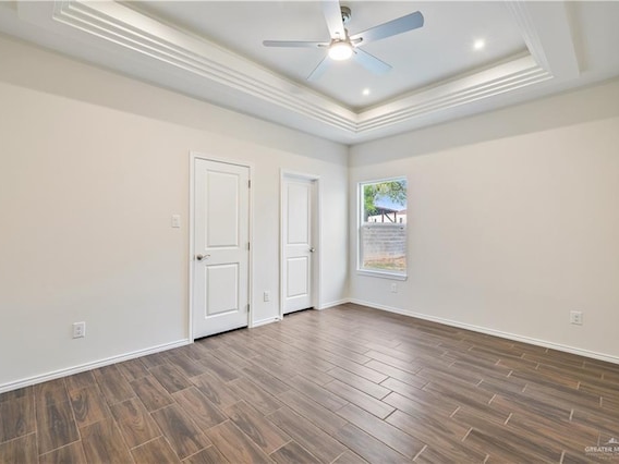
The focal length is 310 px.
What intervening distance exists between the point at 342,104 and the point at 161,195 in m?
2.65

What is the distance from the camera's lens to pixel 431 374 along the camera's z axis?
8.73 ft

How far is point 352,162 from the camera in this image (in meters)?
5.19

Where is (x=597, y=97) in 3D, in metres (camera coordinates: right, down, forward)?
(2.79, -1.31, 3.07)

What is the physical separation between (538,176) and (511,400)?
2.35 m

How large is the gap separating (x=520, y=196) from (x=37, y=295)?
15.6 ft

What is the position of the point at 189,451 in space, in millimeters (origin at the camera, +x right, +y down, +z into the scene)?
(-681, 1236, 1697)

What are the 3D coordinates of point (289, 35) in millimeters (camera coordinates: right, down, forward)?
(-185, -1761, 2726)

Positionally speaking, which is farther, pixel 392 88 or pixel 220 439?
pixel 392 88

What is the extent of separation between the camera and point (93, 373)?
8.45ft

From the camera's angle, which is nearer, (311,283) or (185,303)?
(185,303)

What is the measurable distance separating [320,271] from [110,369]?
293 centimetres

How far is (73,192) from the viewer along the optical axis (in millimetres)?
2556

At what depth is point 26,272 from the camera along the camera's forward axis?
2.35m

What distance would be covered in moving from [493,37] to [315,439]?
11.4ft

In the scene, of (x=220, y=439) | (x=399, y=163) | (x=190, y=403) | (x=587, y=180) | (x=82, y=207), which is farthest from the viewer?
(x=399, y=163)

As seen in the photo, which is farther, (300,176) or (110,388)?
(300,176)

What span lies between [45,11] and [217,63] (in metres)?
1.25

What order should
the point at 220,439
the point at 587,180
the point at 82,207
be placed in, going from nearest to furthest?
the point at 220,439, the point at 82,207, the point at 587,180

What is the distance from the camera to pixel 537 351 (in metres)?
3.21

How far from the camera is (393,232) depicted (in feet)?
15.4

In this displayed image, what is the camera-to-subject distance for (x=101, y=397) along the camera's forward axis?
2.22 meters

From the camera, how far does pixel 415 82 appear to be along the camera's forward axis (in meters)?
3.62
